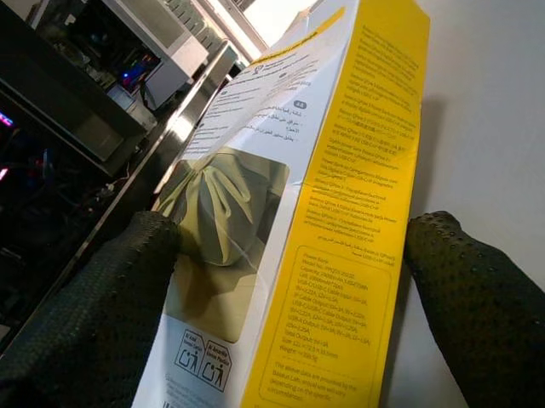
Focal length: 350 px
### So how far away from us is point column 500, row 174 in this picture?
4.2 in.

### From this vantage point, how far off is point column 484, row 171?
4.4 in.

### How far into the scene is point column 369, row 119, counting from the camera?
4.3 in.

